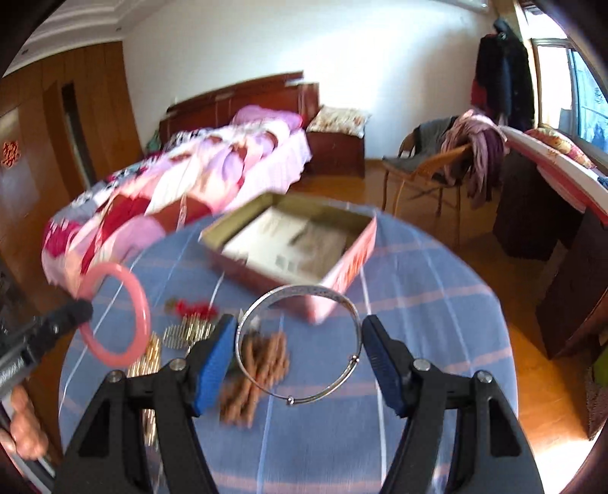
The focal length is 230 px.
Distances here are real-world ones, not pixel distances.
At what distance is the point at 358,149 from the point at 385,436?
207.9cm

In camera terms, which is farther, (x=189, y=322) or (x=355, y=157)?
(x=355, y=157)

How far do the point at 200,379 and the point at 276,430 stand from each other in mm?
127

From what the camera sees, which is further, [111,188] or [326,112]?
[326,112]

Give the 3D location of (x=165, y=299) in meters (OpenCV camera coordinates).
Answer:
(-0.180, 0.054, 0.279)

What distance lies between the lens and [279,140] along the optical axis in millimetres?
1457

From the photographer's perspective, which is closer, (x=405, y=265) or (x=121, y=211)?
(x=405, y=265)

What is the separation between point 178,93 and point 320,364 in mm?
3253

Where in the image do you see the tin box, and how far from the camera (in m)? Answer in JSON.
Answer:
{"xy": [357, 243], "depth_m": 0.243}

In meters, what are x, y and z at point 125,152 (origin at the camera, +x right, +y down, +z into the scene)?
(-2.452, -1.522, 2.392)

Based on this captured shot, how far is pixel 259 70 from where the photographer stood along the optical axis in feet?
5.923

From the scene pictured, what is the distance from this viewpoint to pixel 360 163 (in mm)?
1918

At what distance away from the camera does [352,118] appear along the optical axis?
1.728 meters

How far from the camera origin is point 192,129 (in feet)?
7.116

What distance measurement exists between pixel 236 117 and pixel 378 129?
1383mm

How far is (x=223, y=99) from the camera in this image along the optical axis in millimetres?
1953

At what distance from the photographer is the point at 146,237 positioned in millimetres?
553

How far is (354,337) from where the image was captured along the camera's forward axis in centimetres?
21.1
